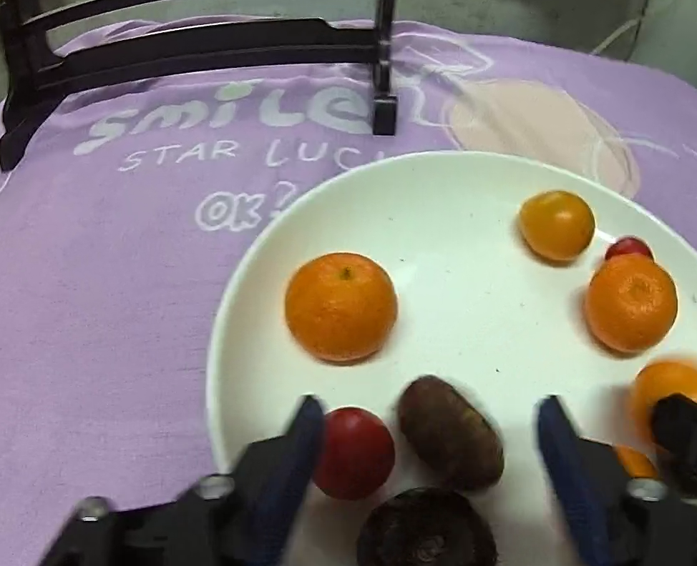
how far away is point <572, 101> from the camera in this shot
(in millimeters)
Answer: Roughly 314 millimeters.
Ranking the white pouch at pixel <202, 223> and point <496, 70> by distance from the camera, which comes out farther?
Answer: I can't find the white pouch in this picture.
